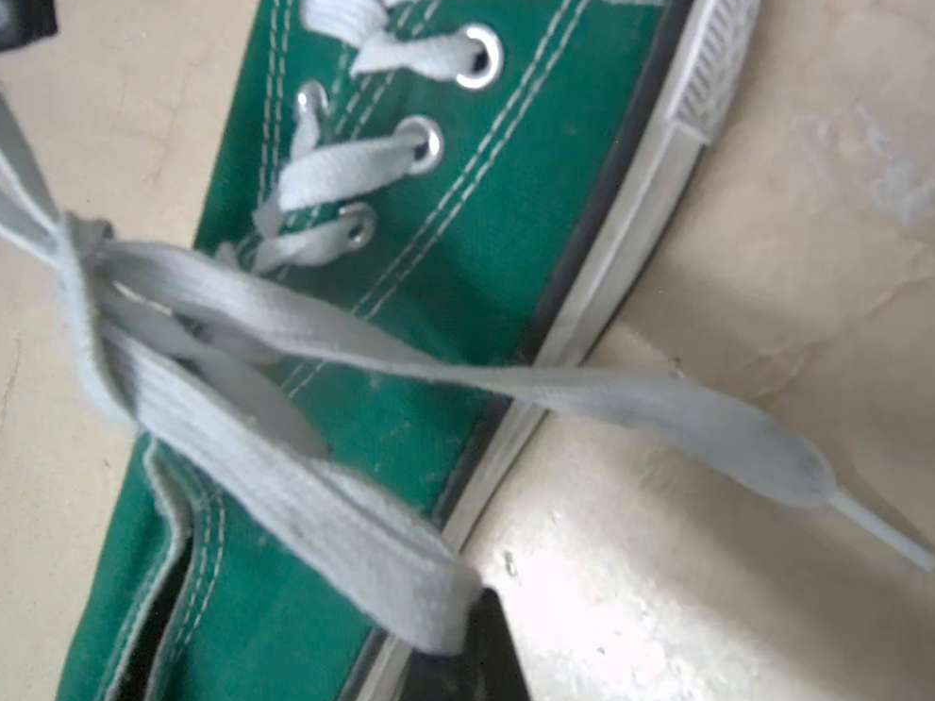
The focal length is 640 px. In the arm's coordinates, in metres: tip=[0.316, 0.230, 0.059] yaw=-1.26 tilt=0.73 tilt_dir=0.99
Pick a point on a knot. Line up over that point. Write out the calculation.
Knot: pixel (85, 261)
Where the gripper would land: (556, 546)
Offset right in the image ≈ -0.045 m
Offset up in the image ≈ 0.051 m
Image right, in the arm's axes = (cos(yaw), sin(yaw)) = (cos(-1.26), sin(-1.26)) = (0.306, -0.952)
Image up, in the arm's axes = (-sin(yaw), cos(yaw)) = (0.952, 0.306)
Move = offset right × image right + offset up × image up = -0.045 × (0.306, -0.952) + 0.051 × (0.952, 0.306) = (0.035, 0.058) m
Target = tip + move = (0.316, 0.230) + (0.035, 0.058) = (0.351, 0.288) m
Length of the move = √(0.035² + 0.058²) = 0.068 m
Already lined up (within 0.02 m)? 0.068 ≥ 0.02, so no
